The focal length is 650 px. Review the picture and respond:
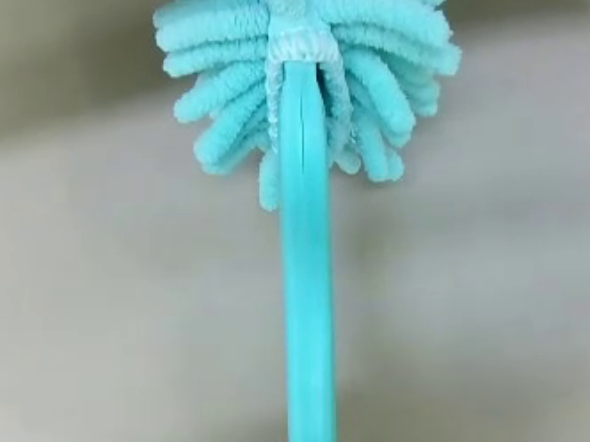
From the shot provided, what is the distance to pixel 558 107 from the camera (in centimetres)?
19.7

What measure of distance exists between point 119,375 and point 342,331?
87 millimetres

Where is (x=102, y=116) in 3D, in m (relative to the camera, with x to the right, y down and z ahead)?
(-0.073, -0.041, 0.240)

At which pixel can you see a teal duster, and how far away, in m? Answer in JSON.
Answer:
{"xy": [308, 307], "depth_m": 0.121}

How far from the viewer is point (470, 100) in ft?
0.673

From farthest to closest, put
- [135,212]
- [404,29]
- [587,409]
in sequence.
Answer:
[135,212]
[587,409]
[404,29]

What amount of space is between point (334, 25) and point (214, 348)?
0.129 m

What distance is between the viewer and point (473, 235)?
0.203 meters

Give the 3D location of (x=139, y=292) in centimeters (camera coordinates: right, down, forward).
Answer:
(-5.7, 2.5, 23.2)

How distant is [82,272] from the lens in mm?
239

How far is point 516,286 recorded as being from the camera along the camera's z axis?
19.9cm

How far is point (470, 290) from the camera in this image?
0.202 metres

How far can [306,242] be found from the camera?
0.122m

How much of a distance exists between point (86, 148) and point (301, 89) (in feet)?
0.459

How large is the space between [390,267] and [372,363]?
0.032m

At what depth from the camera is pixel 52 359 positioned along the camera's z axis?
0.241m

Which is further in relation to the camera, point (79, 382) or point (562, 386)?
point (79, 382)

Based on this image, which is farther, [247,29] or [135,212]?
[135,212]
